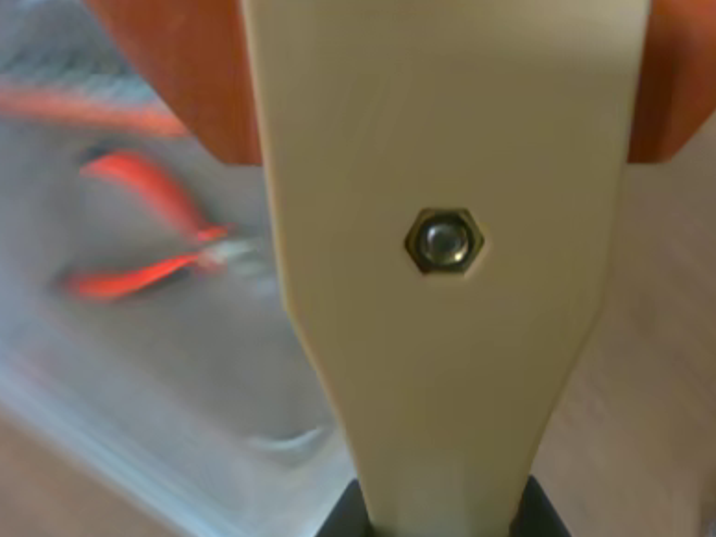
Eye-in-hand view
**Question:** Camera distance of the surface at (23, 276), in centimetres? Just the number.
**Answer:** 35.1

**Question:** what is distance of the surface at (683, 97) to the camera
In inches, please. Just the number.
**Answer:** 2.4

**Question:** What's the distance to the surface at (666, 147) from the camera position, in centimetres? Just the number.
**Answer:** 6.5

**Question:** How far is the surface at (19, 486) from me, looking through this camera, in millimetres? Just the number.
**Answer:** 345

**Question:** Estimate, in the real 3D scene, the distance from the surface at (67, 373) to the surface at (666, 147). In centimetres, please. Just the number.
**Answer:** 35.2

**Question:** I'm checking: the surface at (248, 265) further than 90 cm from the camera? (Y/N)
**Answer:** N

